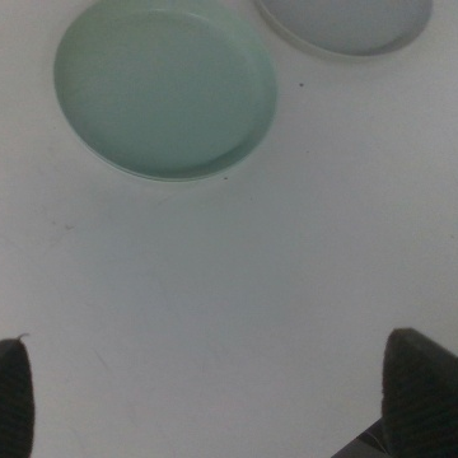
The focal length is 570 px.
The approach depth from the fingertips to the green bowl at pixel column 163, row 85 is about 39.8 cm.
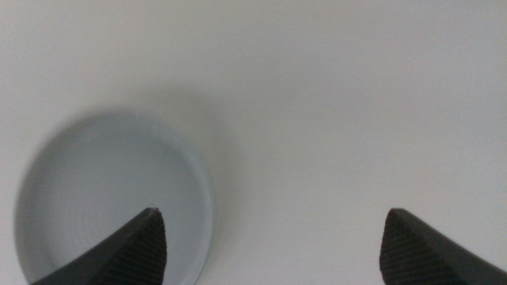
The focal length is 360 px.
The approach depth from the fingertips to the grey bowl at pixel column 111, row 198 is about 19.2 cm.
